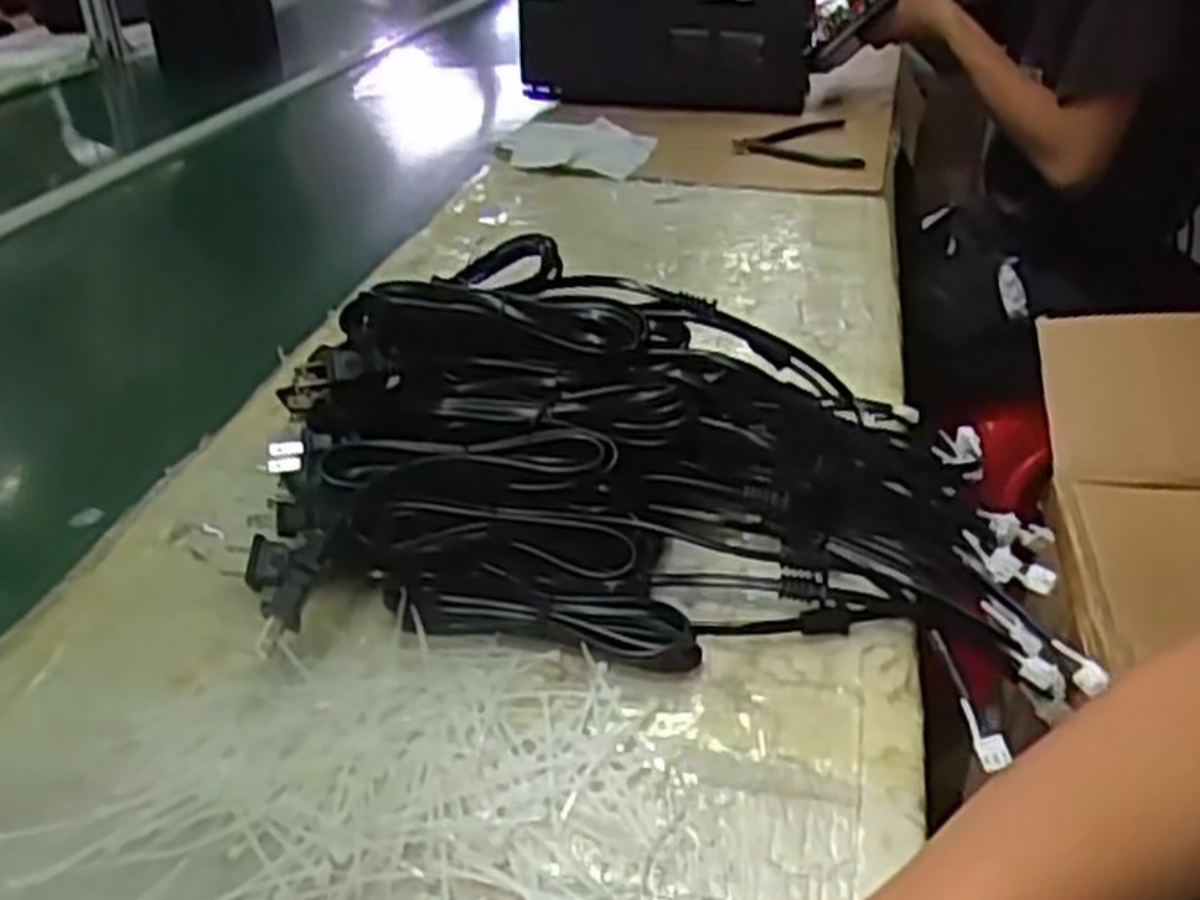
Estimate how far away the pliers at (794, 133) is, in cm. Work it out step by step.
Edge pixels: (733, 141), (865, 164)
Actual size across the view ≈ 14.4 cm
Size in the image = √((865 − 733)² + (164 − 141)²) = 134 px
Focal length ≈ 1130 px
Depth = focal length × actual size / size in the image = 1130 × 14.4 / 134 = 121.4 cm
